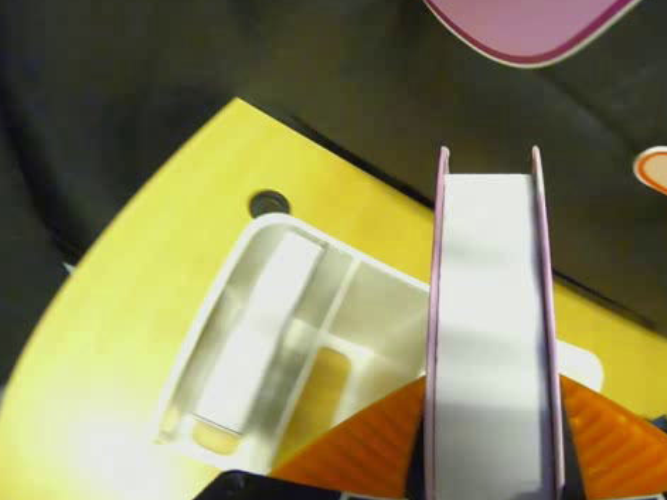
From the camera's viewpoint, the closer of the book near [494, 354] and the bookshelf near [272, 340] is the book.
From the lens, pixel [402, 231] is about 59.8 centimeters away.
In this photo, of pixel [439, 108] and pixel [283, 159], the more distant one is pixel [283, 159].
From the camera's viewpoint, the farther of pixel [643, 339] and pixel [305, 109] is pixel [643, 339].
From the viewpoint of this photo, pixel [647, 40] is 23.9 centimeters away.
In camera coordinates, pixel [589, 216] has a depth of 44.3 centimeters.
